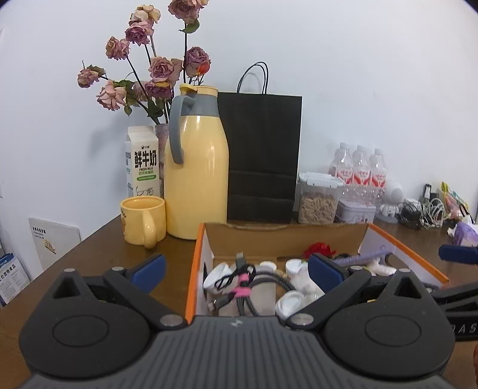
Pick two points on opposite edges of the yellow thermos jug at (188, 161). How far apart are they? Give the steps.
Real size ≈ 13.1 cm
Endpoints: (164, 160), (228, 163)
Size in the image = √((228 - 164)² + (163 - 160)²) = 64 px
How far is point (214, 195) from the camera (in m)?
0.45
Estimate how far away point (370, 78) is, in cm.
55.8
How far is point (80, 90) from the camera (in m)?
0.62
